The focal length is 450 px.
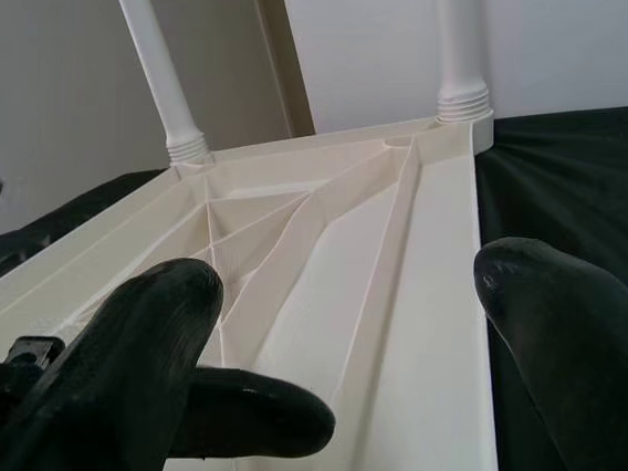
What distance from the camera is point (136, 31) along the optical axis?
522 millimetres

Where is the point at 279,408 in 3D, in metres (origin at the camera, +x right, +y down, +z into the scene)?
(-0.009, 0.044, 0.114)

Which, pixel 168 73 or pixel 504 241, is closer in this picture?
pixel 504 241

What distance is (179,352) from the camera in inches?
2.96

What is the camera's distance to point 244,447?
115 mm

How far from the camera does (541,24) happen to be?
42.7 cm

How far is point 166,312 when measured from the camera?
73 millimetres

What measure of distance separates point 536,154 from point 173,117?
404mm

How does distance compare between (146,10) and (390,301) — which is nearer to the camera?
(390,301)

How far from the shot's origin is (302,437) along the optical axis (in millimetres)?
114

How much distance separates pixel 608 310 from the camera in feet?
0.219

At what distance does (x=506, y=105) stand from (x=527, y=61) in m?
0.045

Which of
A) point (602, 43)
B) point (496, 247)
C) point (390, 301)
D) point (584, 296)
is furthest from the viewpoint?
point (602, 43)

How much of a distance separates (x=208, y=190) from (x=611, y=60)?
1.428 ft

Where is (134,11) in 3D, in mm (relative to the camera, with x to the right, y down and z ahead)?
(-214, -267, 519)

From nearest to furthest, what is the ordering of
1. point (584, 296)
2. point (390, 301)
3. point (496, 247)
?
point (584, 296), point (496, 247), point (390, 301)

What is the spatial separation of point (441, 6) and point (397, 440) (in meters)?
0.442

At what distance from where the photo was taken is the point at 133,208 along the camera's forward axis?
45.2 centimetres

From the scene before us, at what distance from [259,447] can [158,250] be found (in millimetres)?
333

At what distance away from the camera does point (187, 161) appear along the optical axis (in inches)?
20.70

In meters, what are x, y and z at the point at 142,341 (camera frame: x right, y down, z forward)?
(-0.026, 0.016, 0.067)

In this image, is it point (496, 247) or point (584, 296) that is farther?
point (496, 247)

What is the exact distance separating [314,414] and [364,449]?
0.055 metres
